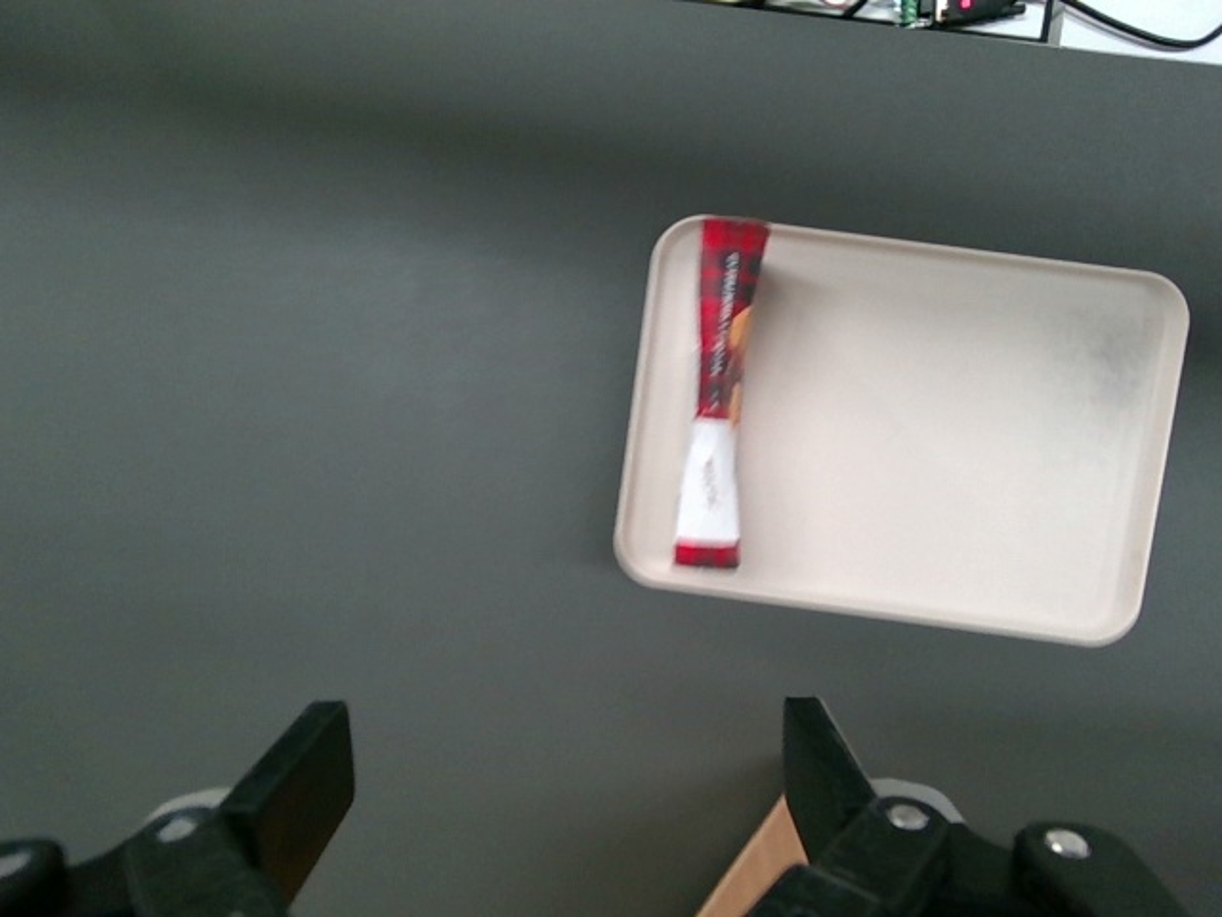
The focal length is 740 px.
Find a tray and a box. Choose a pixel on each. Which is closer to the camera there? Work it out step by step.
Tray: at (953, 438), depth: about 52.8 cm
Box: at (716, 392), depth: about 43.6 cm
Compare the depths: 43.6 < 52.8
Answer: box
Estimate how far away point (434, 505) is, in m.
0.550
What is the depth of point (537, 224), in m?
0.536
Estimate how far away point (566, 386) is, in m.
0.541
